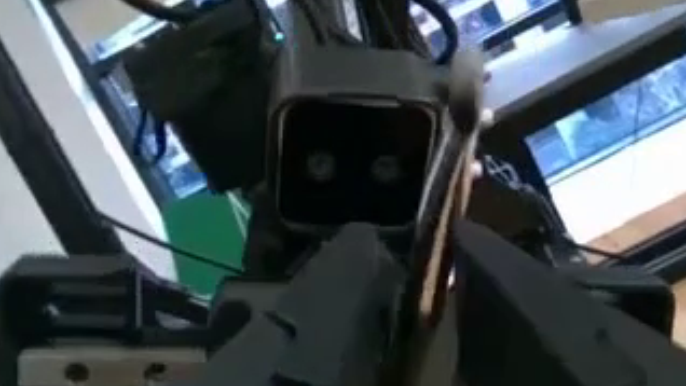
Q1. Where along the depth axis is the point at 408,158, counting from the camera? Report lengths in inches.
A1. 7.9 inches

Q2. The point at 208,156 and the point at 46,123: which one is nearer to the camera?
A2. The point at 208,156

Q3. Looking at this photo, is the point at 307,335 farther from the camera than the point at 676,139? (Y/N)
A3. N

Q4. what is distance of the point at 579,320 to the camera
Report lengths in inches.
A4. 2.9 inches

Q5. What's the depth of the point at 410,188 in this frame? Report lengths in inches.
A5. 8.1 inches

